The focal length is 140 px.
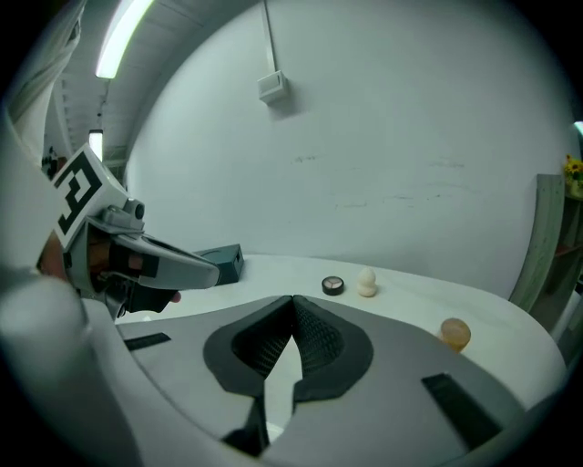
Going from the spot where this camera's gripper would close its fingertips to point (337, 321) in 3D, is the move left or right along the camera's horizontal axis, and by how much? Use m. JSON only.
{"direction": "right", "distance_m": 0.034}

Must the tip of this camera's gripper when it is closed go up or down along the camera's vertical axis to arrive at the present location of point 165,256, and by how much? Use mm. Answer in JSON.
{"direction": "up", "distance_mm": 33}

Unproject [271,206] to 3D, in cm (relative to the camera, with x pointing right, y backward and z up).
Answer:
(-7.5, -47.3, 8.7)

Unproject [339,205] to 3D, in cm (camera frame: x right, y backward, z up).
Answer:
(13.6, -38.5, 7.5)

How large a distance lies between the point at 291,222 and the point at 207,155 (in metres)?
0.521

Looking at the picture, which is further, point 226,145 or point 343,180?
point 226,145

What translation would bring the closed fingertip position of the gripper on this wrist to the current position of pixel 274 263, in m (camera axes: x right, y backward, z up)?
(-0.053, -0.346, -0.053)

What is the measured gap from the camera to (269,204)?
0.474 m

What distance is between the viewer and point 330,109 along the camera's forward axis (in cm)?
31.6

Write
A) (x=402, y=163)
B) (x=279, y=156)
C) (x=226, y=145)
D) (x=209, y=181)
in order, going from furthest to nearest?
(x=209, y=181) > (x=226, y=145) > (x=279, y=156) > (x=402, y=163)

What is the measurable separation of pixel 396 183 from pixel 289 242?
1.232 feet

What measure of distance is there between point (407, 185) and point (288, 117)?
40.8 cm

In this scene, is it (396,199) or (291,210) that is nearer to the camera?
(396,199)

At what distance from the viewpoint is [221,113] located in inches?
17.70

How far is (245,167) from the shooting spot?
474mm

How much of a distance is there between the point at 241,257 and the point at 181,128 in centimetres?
87.5

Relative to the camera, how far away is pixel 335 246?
1.372ft

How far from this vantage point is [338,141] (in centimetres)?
33.8

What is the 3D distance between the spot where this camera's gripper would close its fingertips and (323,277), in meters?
0.259

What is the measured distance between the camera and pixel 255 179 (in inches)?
18.49

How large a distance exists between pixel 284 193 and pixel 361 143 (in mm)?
273

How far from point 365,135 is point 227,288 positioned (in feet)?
1.865

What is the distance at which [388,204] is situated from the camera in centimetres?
33.0

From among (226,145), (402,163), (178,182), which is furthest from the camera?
(178,182)

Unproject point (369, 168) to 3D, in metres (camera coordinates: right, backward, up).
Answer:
(0.208, -0.327, 0.171)

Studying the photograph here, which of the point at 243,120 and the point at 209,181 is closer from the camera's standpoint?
the point at 243,120

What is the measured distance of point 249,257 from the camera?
1.694ft
